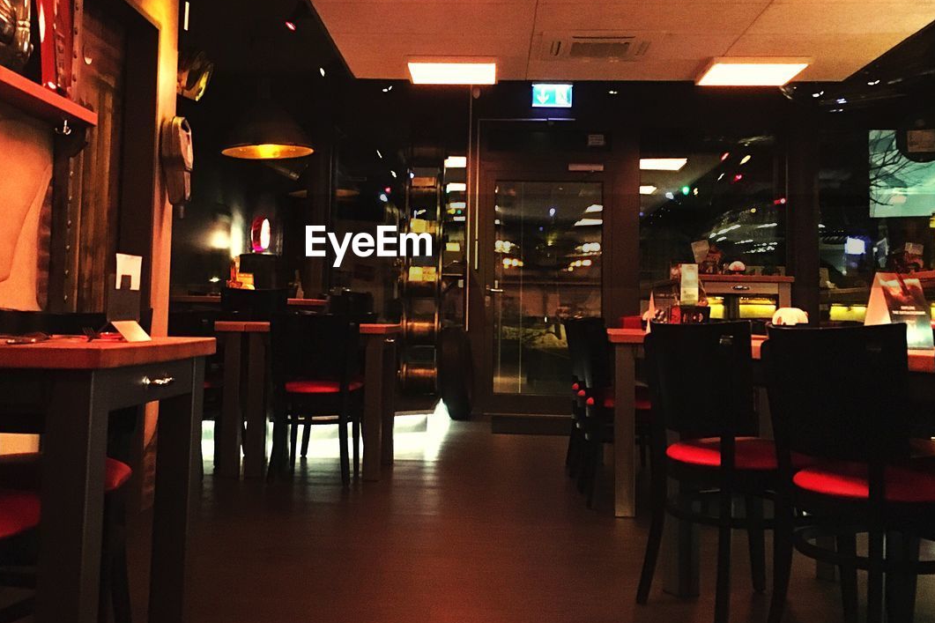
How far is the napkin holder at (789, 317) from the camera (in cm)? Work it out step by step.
Edges: (771, 318), (808, 318)
Actual span ≈ 15.6 cm
Span in the image = 808 - 771 = 37 px
Focal length ≈ 890 px
Distance from the camera = focal length · actual span / span in the image = 890 · 15.6 / 37 = 375.2 cm
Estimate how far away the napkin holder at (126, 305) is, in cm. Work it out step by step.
Edges: (124, 275), (140, 342)
Actual span ≈ 16.4 cm
Span in the image = √((140 - 124)² + (342 - 275)²) = 69 px
Distance from the camera = focal length · actual span / span in the image = 890 · 16.4 / 69 = 211.5 cm
